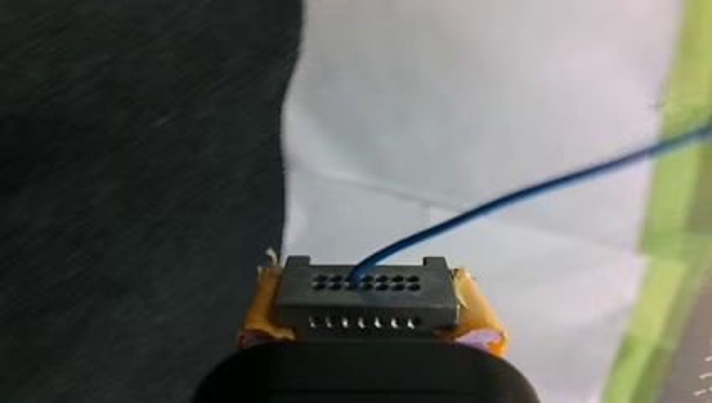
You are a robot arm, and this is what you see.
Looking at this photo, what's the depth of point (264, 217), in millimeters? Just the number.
527
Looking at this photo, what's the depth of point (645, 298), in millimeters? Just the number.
423
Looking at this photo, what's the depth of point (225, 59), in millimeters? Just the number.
386
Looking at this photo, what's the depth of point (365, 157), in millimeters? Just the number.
482
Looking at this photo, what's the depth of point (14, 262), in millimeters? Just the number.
278
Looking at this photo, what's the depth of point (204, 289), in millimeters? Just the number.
469
